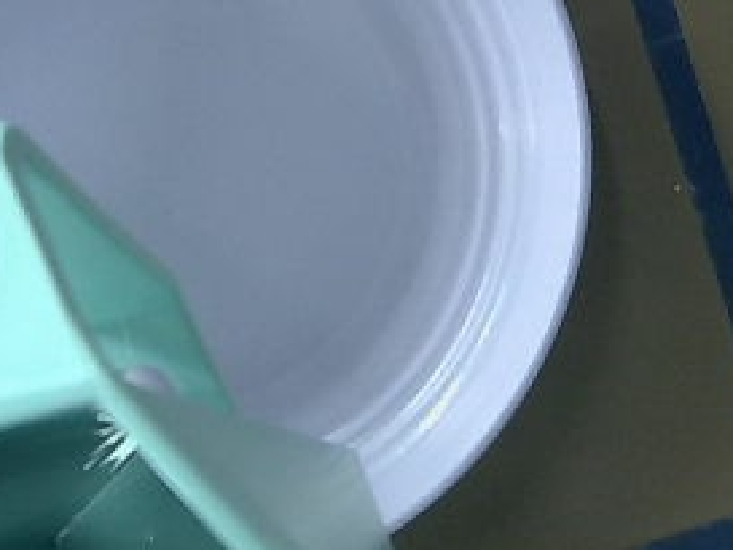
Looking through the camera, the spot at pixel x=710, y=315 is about 0.32 m away.
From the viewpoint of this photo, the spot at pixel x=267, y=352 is 0.30 m away.
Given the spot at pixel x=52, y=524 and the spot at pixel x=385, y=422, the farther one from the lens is the spot at pixel x=385, y=422.
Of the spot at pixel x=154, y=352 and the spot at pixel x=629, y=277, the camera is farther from the spot at pixel x=629, y=277.
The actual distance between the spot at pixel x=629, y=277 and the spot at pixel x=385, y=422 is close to 0.07 m.
